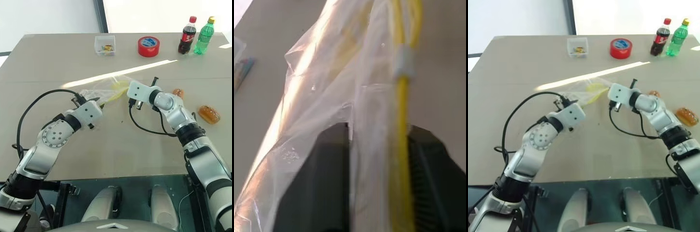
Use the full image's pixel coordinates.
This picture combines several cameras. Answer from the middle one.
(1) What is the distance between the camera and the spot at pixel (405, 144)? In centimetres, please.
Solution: Approx. 8.1 cm.
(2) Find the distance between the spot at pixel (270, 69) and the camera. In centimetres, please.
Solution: Approx. 37.1 cm.
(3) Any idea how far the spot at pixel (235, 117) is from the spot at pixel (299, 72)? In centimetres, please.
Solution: Approx. 13.7 cm.
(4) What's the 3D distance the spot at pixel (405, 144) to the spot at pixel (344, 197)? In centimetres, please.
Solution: Approx. 2.4 cm.
